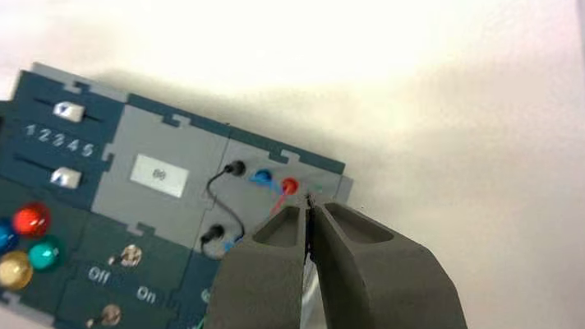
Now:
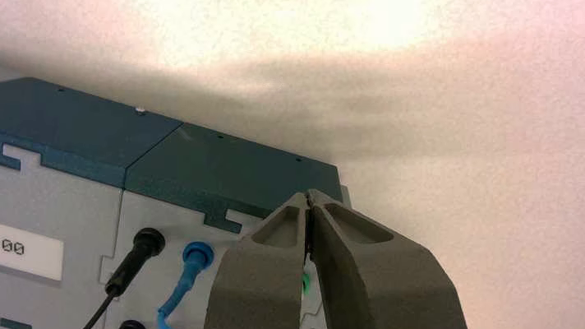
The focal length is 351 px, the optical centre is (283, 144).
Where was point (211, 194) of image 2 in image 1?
[264, 146]
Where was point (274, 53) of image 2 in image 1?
[294, 99]
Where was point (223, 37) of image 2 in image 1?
[266, 92]
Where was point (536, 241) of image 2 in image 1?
[475, 216]
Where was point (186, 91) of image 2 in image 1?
[243, 123]
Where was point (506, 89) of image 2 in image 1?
[429, 114]
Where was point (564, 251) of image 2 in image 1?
[497, 223]
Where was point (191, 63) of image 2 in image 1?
[246, 107]
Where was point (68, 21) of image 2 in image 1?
[180, 87]
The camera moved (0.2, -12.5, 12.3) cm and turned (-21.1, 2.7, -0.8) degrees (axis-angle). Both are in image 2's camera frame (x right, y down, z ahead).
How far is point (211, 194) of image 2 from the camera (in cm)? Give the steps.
Match in image 1: (264, 146)
Lens distortion: small
With the camera's turn undone = (264, 146) rotated by (21.1, -2.7, 0.8) degrees = (246, 10)
Shift in y = 10 - 194 = -184 px
Pixels from centre = 10 - 144 = -134 px
Depth = (focal length * move down - pixels from centre * move ahead) / shift = (351 * (-12.5) - (-134) * 12.3) / (-184) = (-4387.5 - (-1648.2)) / (-184) = -2739.3 / (-184) = 14.9 cm
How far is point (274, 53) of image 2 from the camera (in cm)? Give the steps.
Match in image 1: (294, 99)
Lens distortion: small
With the camera's turn undone = (294, 99) rotated by (21.1, -2.7, 0.8) degrees = (279, -46)
Shift in y = -46 - 53 = -99 px
Pixels from centre = -46 - 144 = -190 px
Depth = (focal length * move down - pixels from centre * move ahead) / shift = (351 * (-12.5) - (-190) * 12.3) / (-99) = (-4387.5 - (-2337)) / (-99) = -2050.5 / (-99) = 20.7 cm
